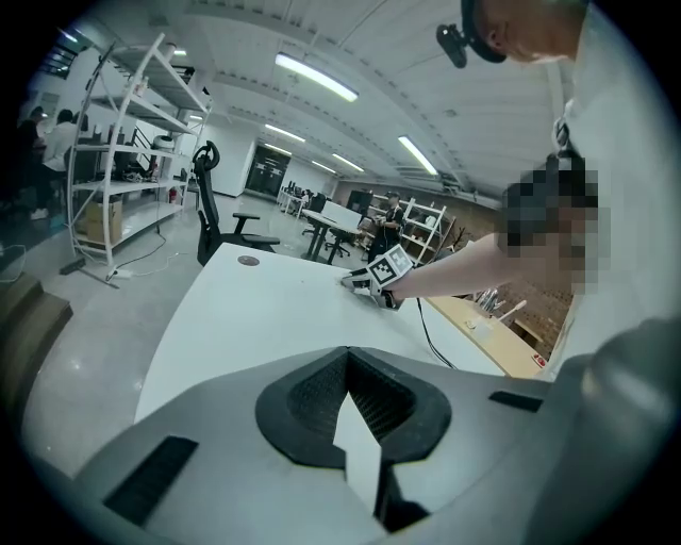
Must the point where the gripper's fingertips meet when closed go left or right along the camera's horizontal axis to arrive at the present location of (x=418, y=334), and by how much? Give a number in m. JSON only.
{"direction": "right", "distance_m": 0.198}

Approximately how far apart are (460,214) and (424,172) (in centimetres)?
137.8

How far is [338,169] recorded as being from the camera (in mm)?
5513

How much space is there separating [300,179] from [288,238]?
3.773 metres

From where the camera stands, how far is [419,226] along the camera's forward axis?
3.686 m

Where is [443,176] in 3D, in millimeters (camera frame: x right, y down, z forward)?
(2458, -2302, 3298)

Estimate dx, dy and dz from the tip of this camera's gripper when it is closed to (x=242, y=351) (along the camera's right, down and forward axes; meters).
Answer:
(-0.145, 0.058, 0.072)

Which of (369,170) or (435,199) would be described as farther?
(369,170)

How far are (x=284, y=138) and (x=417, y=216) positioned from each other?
17.836 feet

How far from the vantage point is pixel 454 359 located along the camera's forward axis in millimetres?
348

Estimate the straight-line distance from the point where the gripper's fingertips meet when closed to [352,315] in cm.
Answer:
26.7

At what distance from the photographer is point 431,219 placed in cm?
344.6

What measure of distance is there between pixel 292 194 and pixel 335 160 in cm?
201.9

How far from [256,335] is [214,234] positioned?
0.912 m

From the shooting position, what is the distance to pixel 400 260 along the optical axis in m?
0.367

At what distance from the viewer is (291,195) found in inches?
214.61

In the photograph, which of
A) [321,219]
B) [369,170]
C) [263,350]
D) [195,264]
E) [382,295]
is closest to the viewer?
[263,350]

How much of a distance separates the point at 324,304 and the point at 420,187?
5.161 meters

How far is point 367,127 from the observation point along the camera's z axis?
2.798 m

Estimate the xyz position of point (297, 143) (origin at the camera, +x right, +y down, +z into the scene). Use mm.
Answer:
(-1701, -4624, 4913)

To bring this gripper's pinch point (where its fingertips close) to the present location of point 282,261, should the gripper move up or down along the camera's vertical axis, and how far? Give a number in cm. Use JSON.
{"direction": "up", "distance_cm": 7.7}

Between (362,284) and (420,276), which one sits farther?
(362,284)

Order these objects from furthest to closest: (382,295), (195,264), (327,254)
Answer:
(327,254) → (195,264) → (382,295)

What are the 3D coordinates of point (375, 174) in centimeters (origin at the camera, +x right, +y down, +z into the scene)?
(109.9, -334.6, 514.5)

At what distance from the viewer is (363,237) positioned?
16.505ft

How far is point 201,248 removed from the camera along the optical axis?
85.9cm

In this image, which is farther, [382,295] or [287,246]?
[287,246]
